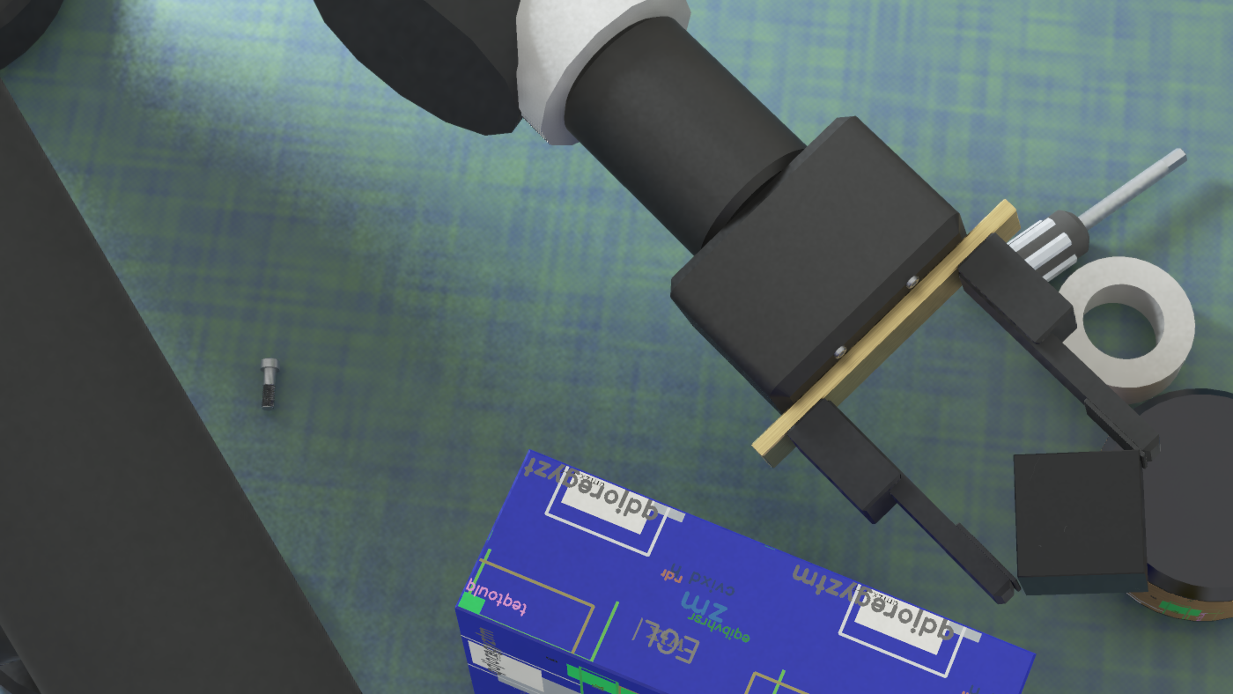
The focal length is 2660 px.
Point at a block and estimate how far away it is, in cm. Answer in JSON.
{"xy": [1081, 522], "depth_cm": 86.6}
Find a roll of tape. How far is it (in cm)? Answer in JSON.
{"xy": [1149, 300], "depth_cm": 105.4}
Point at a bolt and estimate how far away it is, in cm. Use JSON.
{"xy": [269, 381], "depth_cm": 105.3}
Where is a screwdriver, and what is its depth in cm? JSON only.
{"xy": [1070, 231], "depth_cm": 105.8}
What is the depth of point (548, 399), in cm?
105.6
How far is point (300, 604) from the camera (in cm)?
63.7
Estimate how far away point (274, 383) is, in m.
1.054
